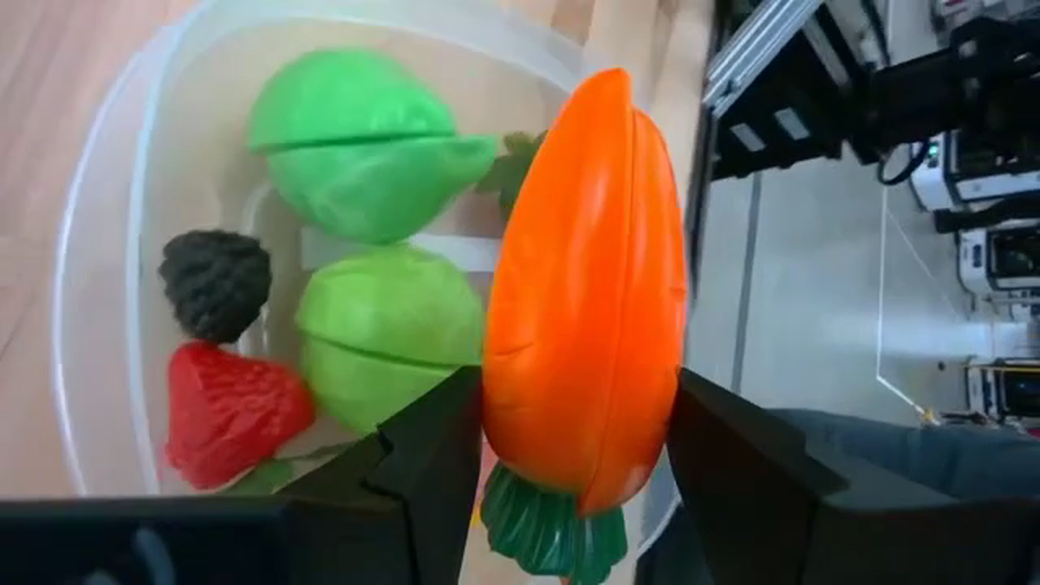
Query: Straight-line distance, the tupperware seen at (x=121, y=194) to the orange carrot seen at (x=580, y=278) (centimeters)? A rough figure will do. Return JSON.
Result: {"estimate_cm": 13}
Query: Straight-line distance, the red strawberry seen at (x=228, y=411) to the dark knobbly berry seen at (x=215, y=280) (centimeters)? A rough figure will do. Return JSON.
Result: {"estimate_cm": 3}
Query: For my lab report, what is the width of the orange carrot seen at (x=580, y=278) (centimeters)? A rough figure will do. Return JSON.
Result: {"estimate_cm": 3}
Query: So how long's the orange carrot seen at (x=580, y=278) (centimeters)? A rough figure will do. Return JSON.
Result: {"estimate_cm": 8}
